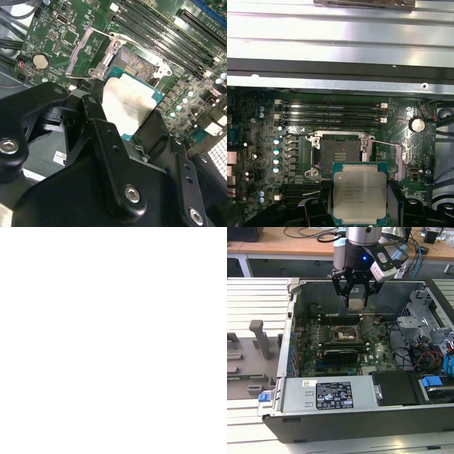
[INFO] the bare socket seen at (x=339, y=158) distance from viewpoint (cm): 28
[INFO] distance camera to the cpu seen at (x=358, y=194) (cm): 14
[INFO] distance from camera to the surface at (x=413, y=103) (cm): 28
[INFO] the surface at (x=314, y=57) depth estimate (cm): 30
[INFO] camera-nearest of the surface at (x=419, y=180) and the surface at (x=309, y=216): surface at (x=309, y=216)
[INFO] farther from lens, the surface at (x=369, y=150) or the surface at (x=246, y=83): surface at (x=369, y=150)
[INFO] viewer distance to the surface at (x=295, y=177) (cm): 28
